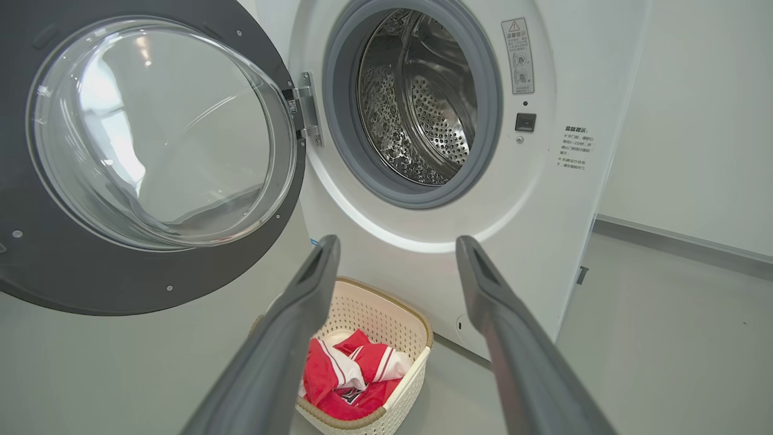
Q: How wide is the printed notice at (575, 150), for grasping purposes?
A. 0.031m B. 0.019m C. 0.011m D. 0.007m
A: A
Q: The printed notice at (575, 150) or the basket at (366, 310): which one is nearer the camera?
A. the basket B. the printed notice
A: B
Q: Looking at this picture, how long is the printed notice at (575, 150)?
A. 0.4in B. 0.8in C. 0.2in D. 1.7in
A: D
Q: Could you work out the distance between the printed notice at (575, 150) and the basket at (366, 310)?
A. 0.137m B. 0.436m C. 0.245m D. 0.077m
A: B
